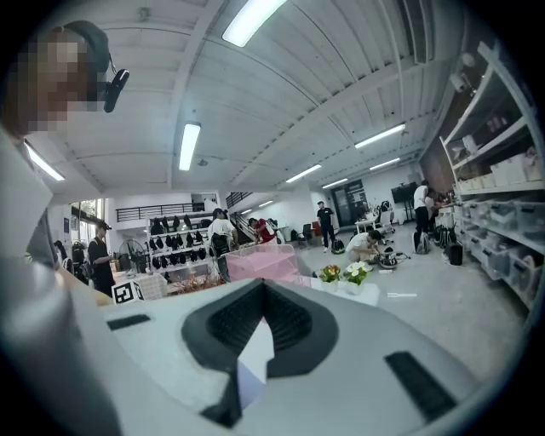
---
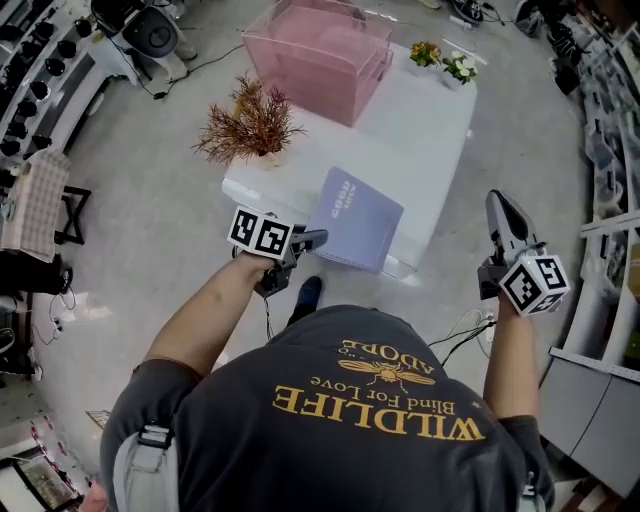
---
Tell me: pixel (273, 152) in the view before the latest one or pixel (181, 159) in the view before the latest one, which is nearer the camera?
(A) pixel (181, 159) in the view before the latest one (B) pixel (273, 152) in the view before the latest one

(A) pixel (181, 159) in the view before the latest one

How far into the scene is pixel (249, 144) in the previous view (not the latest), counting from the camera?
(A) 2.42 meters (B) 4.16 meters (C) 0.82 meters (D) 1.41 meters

(A) 2.42 meters

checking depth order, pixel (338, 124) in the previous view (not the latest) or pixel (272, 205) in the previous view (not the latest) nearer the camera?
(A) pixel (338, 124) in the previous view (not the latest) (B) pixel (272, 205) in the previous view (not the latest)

(A) pixel (338, 124) in the previous view (not the latest)

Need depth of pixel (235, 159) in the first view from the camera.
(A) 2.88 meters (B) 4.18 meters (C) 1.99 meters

(A) 2.88 meters

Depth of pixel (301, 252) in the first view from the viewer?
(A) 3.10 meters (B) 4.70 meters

(B) 4.70 meters

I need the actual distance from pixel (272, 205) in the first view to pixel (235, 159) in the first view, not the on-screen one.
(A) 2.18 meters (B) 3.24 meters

(B) 3.24 meters

